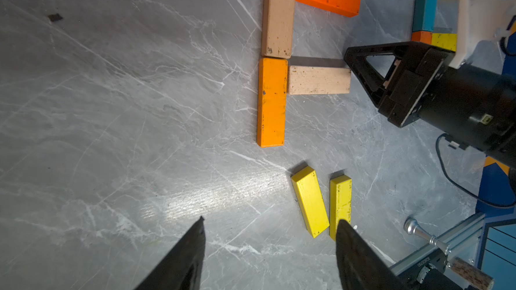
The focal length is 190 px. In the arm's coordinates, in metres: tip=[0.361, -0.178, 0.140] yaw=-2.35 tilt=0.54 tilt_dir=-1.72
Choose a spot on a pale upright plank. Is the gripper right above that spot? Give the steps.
Pale upright plank: at (278, 4)
Where the gripper would land: (221, 155)
Offset right in the picture ≈ 0.058 m
Offset up in the picture ≈ 0.140 m
Picture right, in the arm's axes = (cos(yaw), sin(yaw)) = (cos(-2.35), sin(-2.35)) = (-0.703, -0.711)
Picture up, in the arm's axes = (-sin(yaw), cos(yaw)) = (0.711, -0.703)
Move = offset right * picture right + offset up * picture up = 0.058 * (-0.703, -0.711) + 0.140 * (0.711, -0.703) = (0.059, -0.140) m
New position = tip + move = (0.361, -0.178) + (0.059, -0.140) = (0.420, -0.318) m
Length of the move = sqrt(0.059^2 + (-0.140)^2) = 0.152 m
Lined up (within 0.02 m)? 0.152 >= 0.02, so no
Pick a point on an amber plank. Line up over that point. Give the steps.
Amber plank: at (271, 100)
Where the gripper would land: (221, 155)
Offset right in the picture ≈ 0.050 m
Offset up in the picture ≈ 0.053 m
Picture right, in the arm's axes = (cos(yaw), sin(yaw)) = (cos(-2.35), sin(-2.35)) = (-0.703, -0.711)
Picture up, in the arm's axes = (-sin(yaw), cos(yaw)) = (0.711, -0.703)
Move = offset right * picture right + offset up * picture up = 0.050 * (-0.703, -0.711) + 0.053 * (0.711, -0.703) = (0.003, -0.073) m
New position = tip + move = (0.361, -0.178) + (0.003, -0.073) = (0.364, -0.251) m
Length of the move = sqrt(0.003^2 + (-0.073)^2) = 0.073 m
Lined up already (within 0.02 m)? 0.073 >= 0.02, so no
